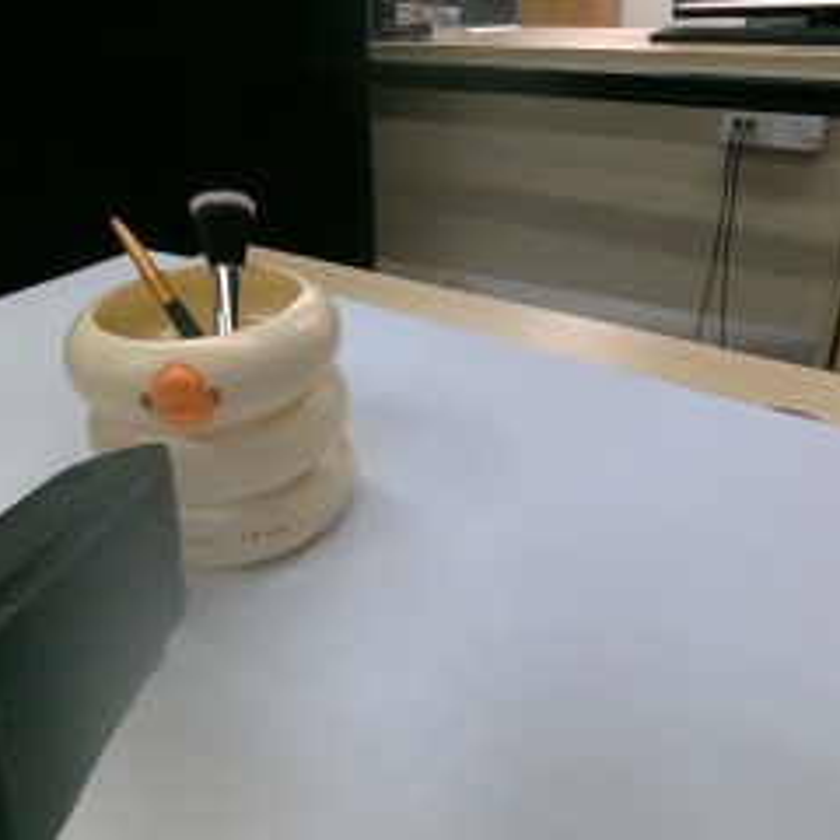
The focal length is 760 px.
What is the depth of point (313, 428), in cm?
29.1
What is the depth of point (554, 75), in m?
1.13
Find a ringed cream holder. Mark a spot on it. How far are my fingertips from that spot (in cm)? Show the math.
Where the fingertips would meet: pixel (539, 462), depth ~ 11.2 cm
Ringed cream holder: pixel (236, 397), depth ~ 26.0 cm
Ahead = object depth - fingertip depth = 26.0 - 11.2 = 14.8 cm
Right of the fingertips ~ -9.2 cm
Down from the fingertips ~ -1.4 cm
Straight-line distance = sqrt(ahead**2 + right**2 + down**2) = sqrt(14.8**2 + (-9.2)**2 + (-1.4)**2) = 17.5 cm
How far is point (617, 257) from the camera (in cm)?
160.5
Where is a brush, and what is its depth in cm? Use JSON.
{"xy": [225, 211], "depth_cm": 30.8}
